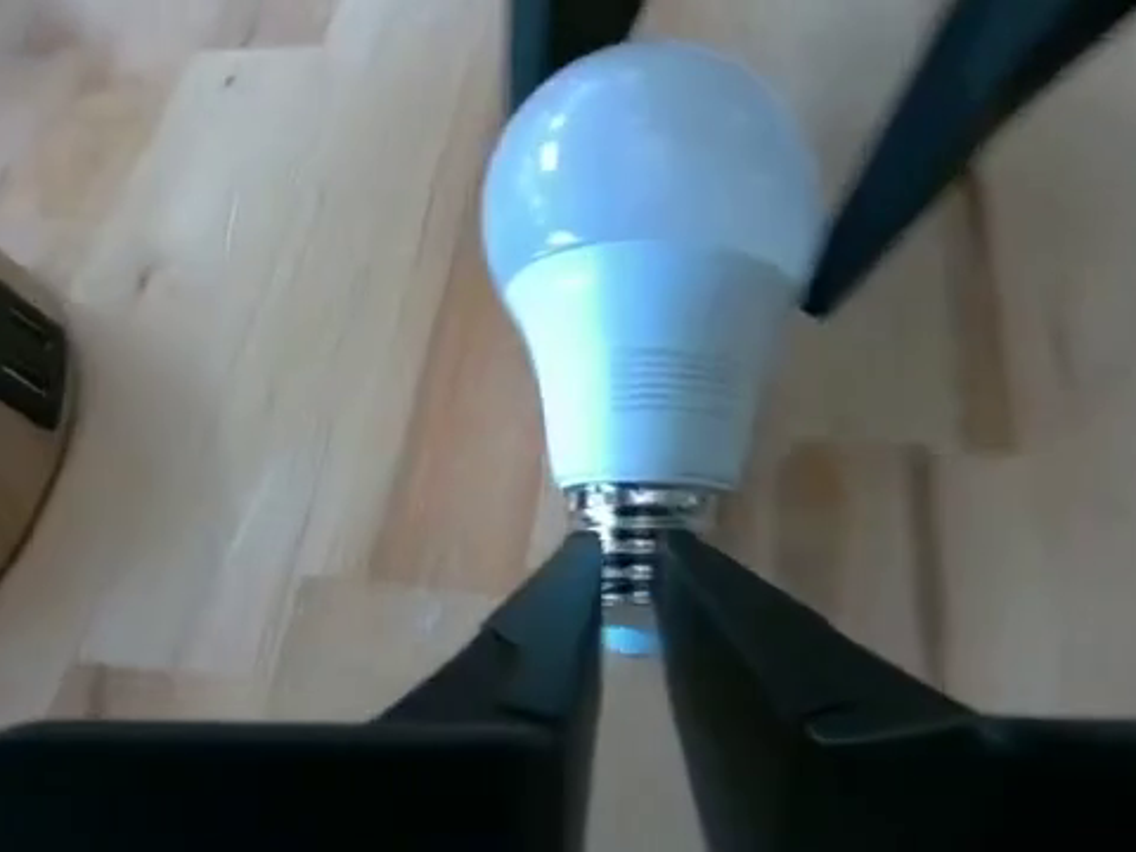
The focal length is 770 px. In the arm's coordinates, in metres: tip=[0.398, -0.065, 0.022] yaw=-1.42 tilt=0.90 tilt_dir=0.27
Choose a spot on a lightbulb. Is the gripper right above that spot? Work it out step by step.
Lightbulb: pixel (654, 226)
Going straight down, the gripper lands at: (653, 625)
Error right in the image ≈ 0.007 m
Error up in the image ≈ 0.044 m
Image right, in the arm's axes = (cos(yaw), sin(yaw)) = (cos(-1.42), sin(-1.42)) = (0.150, -0.989)
Image up, in the arm's axes = (-sin(yaw), cos(yaw)) = (0.989, 0.150)
Move = error right × image right + error up × image up = 0.007 × (0.150, -0.989) + 0.044 × (0.989, 0.150) = (0.045, 0.000) m
Goal = tip + move = (0.398, -0.065) + (0.045, 0.000) = (0.443, -0.065) m
Distance to move = √(0.045² + 0.000²) = 0.045 m
Lined up (within 0.02 m)? 0.045 ≥ 0.02, so no
